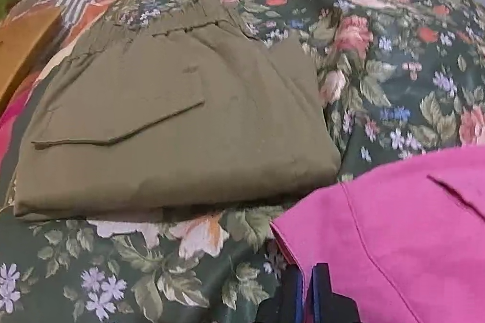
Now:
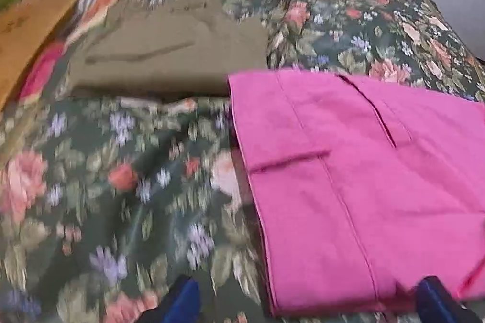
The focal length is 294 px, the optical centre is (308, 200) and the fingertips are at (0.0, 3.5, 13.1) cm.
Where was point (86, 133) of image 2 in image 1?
[50, 315]
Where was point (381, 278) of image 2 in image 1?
out of view
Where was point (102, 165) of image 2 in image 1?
out of view
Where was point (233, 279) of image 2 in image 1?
out of view
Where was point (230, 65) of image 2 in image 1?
[270, 142]
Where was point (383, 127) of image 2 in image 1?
out of view
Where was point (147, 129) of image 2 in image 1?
[148, 299]
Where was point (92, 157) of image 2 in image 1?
out of view
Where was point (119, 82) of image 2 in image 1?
[89, 197]
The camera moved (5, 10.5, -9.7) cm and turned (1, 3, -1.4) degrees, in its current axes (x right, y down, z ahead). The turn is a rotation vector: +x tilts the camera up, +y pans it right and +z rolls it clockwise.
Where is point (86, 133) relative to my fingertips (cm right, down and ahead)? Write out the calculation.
Same point in image 1: (50, 315)
Lens distortion: too large to triangulate
Depth ≈ 17.9 cm
Right of the camera ≈ -17.5 cm
Down from the camera ≈ -5.3 cm
Offset = (right, down, depth) - fingertips = (-17.5, -5.3, 17.9) - (0.0, 3.5, 13.1) = (-17.5, -8.8, 4.8) cm
Between the fingers? no
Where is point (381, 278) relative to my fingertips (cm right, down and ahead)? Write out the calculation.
Same point in image 1: out of view, so can't triangulate
Depth ≈ 13.1 cm
Right of the camera ≈ 3.4 cm
Down from the camera ≈ 3.7 cm
Offset = (right, down, depth) - fingertips = (3.4, 3.7, 13.1) - (0.0, 3.5, 13.1) = (3.4, 0.2, 0.0) cm
Between the fingers? maybe
